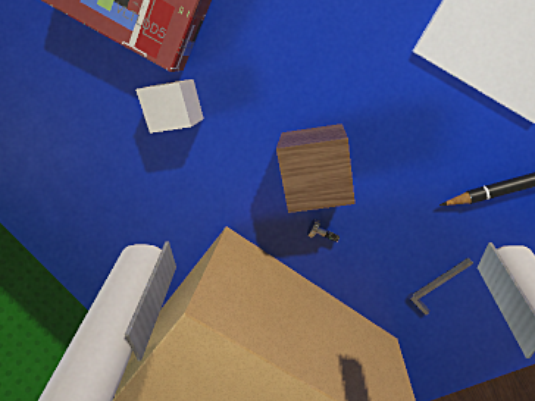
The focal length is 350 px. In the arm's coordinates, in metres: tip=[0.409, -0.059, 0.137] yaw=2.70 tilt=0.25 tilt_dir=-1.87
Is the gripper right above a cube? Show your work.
Cube: pixel (316, 168)
Going straight down, the gripper lands at: (322, 169)
Gap right in the image ≈ -0.004 m
Gap up in the image ≈ 0.001 m
Image right, in the arm's axes = (cos(yaw), sin(yaw)) = (cos(2.70), sin(2.70)) = (-0.904, 0.427)
Image up, in the arm's axes = (-sin(yaw), cos(yaw)) = (-0.427, -0.904)
Move = gap right * image right + gap up * image up = -0.004 * (-0.904, 0.427) + 0.001 * (-0.427, -0.904) = (0.003, -0.003) m
Goal = tip + move = (0.409, -0.059) + (0.003, -0.003) = (0.412, -0.062) m
Distance to move = sqrt(0.003^2 + (-0.003)^2) = 0.004 m
Lined up (within 0.02 m)? 0.004 < 0.02, so yes
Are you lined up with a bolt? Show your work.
Bolt: pixel (321, 231)
Going straight down, the gripper lands at: (322, 169)
Gap right in the image ≈ 0.002 m
Gap up in the image ≈ -0.052 m
Image right, in the arm's axes = (cos(yaw), sin(yaw)) = (cos(2.70), sin(2.70)) = (-0.904, 0.427)
Image up, in the arm's axes = (-sin(yaw), cos(yaw)) = (-0.427, -0.904)
Move = gap right * image right + gap up * image up = 0.002 * (-0.904, 0.427) + (-0.052) * (-0.427, -0.904) = (0.020, 0.048) m
Goal = tip + move = (0.409, -0.059) + (0.020, 0.048) = (0.429, -0.011) m
Distance to move = sqrt(0.020^2 + 0.048^2) = 0.052 m
Lined up (within 0.02 m)? 0.052 >= 0.02, so no
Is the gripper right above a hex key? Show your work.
Hex key: pixel (435, 284)
Going straight down, the gripper lands at: (322, 169)
Gap right in the image ≈ 0.083 m
Gap up in the image ≈ -0.094 m
Image right, in the arm's axes = (cos(yaw), sin(yaw)) = (cos(2.70), sin(2.70)) = (-0.904, 0.427)
Image up, in the arm's axes = (-sin(yaw), cos(yaw)) = (-0.427, -0.904)
Move = gap right * image right + gap up * image up = 0.083 * (-0.904, 0.427) + (-0.094) * (-0.427, -0.904) = (-0.035, 0.120) m
Goal = tip + move = (0.409, -0.059) + (-0.035, 0.120) = (0.374, 0.061) m
Distance to move = sqrt((-0.035)^2 + 0.120^2) = 0.125 m
Lined up (within 0.02 m)? 0.125 >= 0.02, so no
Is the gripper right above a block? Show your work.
Block: pixel (171, 106)
Going straight down, the gripper lands at: (322, 169)
Gap right in the image ≈ -0.080 m
Gap up in the image ≈ 0.029 m
Image right, in the arm's axes = (cos(yaw), sin(yaw)) = (cos(2.70), sin(2.70)) = (-0.904, 0.427)
Image up, in the arm's axes = (-sin(yaw), cos(yaw)) = (-0.427, -0.904)
Move = gap right * image right + gap up * image up = -0.080 * (-0.904, 0.427) + 0.029 * (-0.427, -0.904) = (0.060, -0.060) m
Goal = tip + move = (0.409, -0.059) + (0.060, -0.060) = (0.469, -0.119) m
Distance to move = sqrt(0.060^2 + (-0.060)^2) = 0.085 m
Lined up (within 0.02 m)? 0.085 >= 0.02, so no
